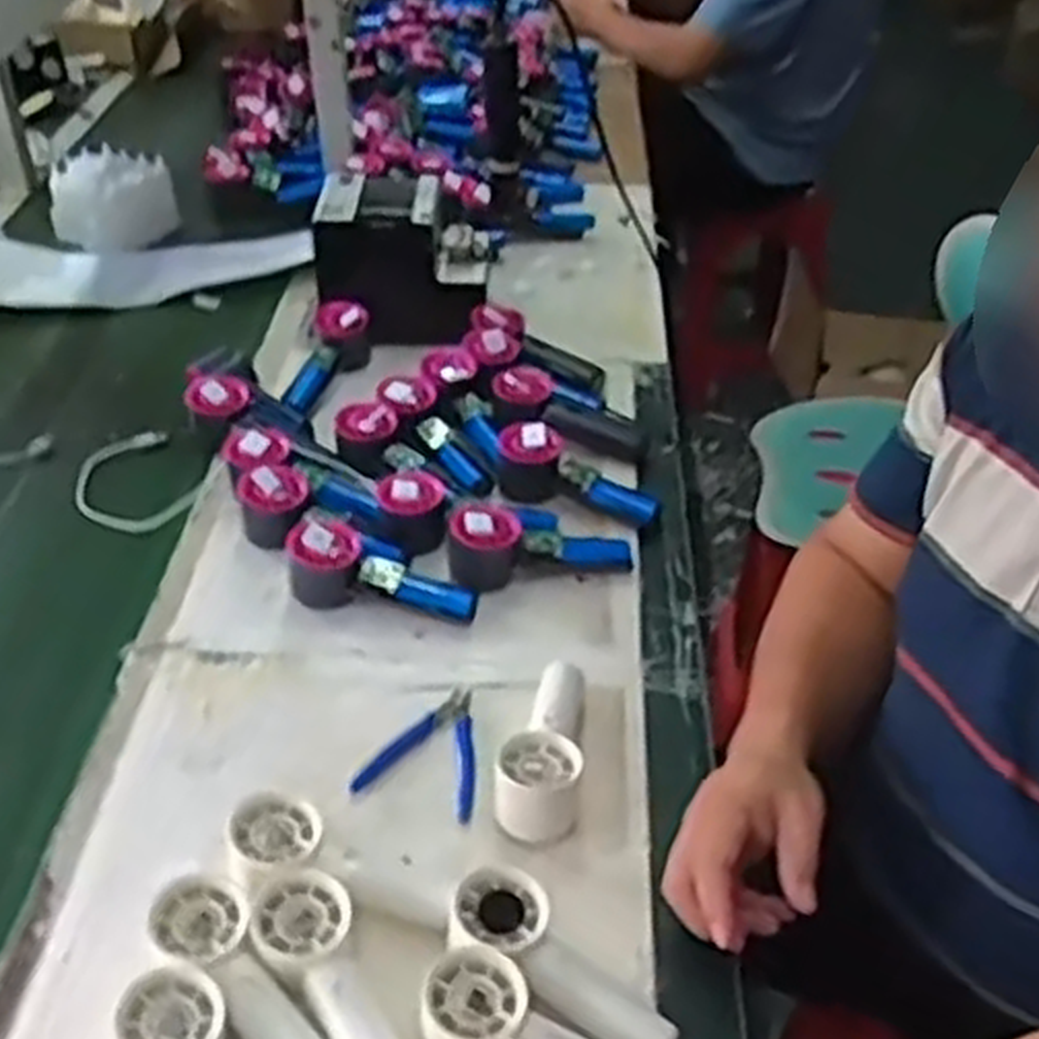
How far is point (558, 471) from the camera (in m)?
1.039
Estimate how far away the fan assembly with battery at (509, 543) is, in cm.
101.0
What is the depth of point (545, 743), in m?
0.815
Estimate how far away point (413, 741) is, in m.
0.853
